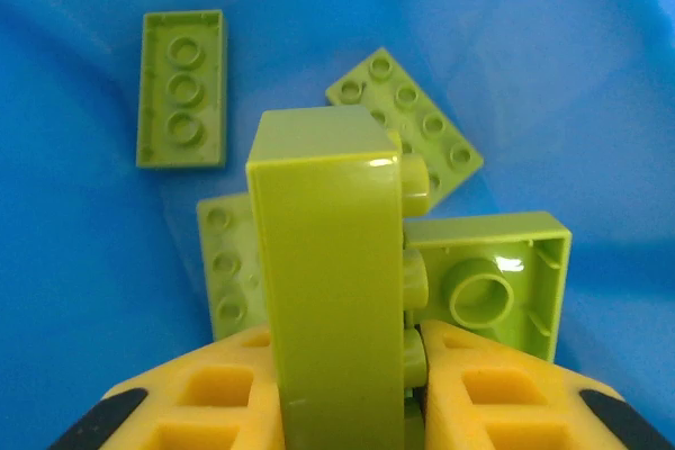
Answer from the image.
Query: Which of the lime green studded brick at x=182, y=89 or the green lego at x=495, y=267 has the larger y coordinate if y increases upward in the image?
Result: The lime green studded brick.
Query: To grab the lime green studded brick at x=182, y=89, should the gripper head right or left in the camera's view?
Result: Left.
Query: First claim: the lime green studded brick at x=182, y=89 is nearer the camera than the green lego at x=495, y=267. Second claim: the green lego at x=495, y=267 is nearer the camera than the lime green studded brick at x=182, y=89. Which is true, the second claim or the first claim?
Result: The second claim.
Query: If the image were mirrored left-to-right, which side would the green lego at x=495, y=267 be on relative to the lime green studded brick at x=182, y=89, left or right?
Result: Left.
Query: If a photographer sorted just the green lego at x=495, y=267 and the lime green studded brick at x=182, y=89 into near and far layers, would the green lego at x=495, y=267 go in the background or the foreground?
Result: The foreground.
